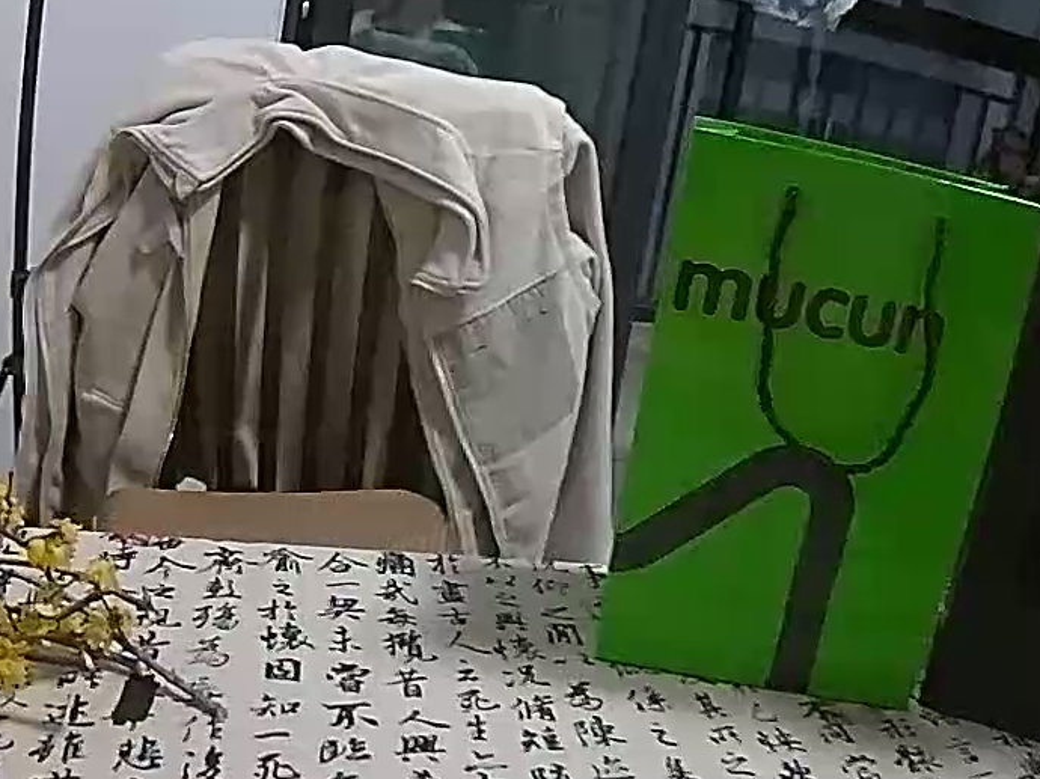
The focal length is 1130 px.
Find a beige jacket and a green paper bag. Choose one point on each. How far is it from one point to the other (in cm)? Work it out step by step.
Beige jacket: at (486, 177), depth ≈ 116.5 cm
Green paper bag: at (837, 299), depth ≈ 52.5 cm
Offset across the image ≈ 36.9 cm
Depth offset = 116.5 - 52.5 = 64.0 cm
Total distance = √(offset across the image² + depth offset²) = √(36.9² + 64.0²) = 73.9 cm
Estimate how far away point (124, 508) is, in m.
1.128
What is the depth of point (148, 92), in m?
1.084
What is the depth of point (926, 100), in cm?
374.1
